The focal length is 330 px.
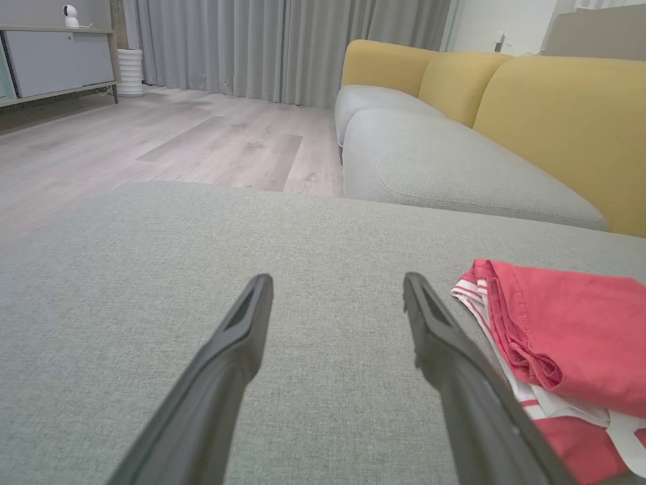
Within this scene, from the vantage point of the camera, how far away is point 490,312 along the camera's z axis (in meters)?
0.27

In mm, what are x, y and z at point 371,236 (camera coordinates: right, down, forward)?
(57, -7, 390)

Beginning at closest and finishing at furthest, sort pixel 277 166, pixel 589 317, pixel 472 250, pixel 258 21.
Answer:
1. pixel 589 317
2. pixel 472 250
3. pixel 277 166
4. pixel 258 21

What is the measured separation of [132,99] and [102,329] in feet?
10.48

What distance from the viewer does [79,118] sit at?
2.12m

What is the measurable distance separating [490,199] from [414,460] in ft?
2.05

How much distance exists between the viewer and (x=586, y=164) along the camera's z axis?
0.84 metres

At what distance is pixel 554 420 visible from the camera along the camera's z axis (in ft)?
0.61

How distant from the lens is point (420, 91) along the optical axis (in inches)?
102.66

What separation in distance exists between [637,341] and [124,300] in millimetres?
397

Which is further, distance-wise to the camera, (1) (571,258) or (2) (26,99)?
(2) (26,99)

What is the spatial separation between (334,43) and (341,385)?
3731 mm

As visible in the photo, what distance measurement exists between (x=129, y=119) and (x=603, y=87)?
2491mm

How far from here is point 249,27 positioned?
328.2cm

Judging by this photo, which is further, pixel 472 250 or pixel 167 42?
pixel 167 42

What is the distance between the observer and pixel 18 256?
31.8cm

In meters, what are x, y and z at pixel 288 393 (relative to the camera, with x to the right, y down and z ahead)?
(-0.023, 0.099, 0.213)

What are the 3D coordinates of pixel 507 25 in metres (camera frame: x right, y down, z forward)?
(1.136, -1.341, 1.984)

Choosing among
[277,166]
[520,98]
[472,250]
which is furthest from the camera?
[277,166]

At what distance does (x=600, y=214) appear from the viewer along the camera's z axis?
729mm

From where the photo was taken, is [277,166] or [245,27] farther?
[245,27]

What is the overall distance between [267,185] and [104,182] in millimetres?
645

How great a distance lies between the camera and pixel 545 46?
5.213 feet
